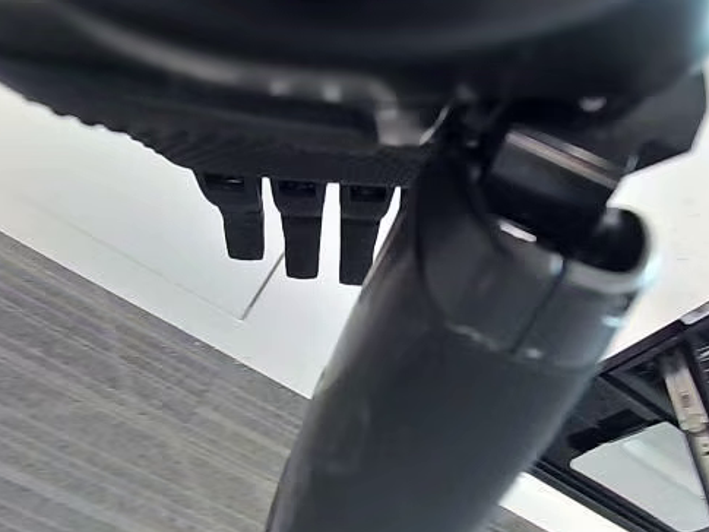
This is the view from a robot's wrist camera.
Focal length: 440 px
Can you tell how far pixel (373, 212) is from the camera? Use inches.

4.4 inches from the camera.

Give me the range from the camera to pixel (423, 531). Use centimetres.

Somewhere near 7.0 centimetres.

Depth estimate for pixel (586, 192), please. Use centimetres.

Around 5.1 centimetres.

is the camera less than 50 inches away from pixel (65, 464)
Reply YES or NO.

YES

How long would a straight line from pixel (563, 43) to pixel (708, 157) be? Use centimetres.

That's roughly 47.0 centimetres.

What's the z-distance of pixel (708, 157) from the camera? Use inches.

Estimated at 15.6 inches.

